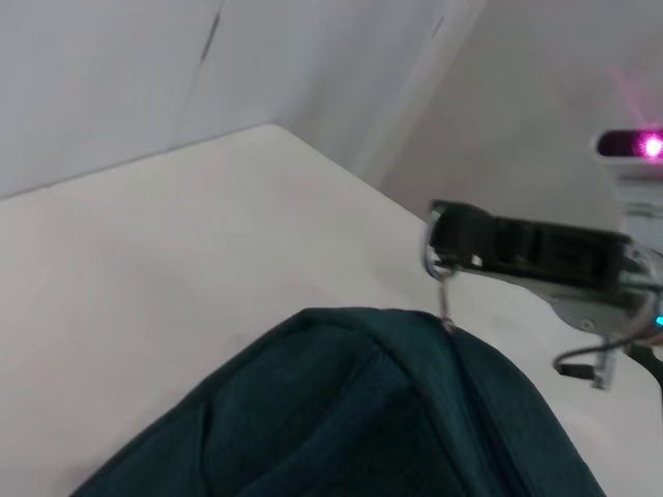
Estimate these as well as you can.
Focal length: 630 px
Which is the closer of the two, the point at x=276, y=38 or the point at x=639, y=57? Answer in a sentence.
Answer: Looking at the point at x=276, y=38 and the point at x=639, y=57, what sits nearer the lens is the point at x=276, y=38.
Checking: how far is the point at x=639, y=57 from the point at x=242, y=243? Answer in a sentence.
Answer: The vector from the point at x=639, y=57 to the point at x=242, y=243 has a length of 1345 mm.
What's the spatial distance between the point at x=276, y=38 and the point at x=335, y=112? Answer in a sentence.
Answer: The direct distance between the point at x=276, y=38 and the point at x=335, y=112 works out to 348 mm.
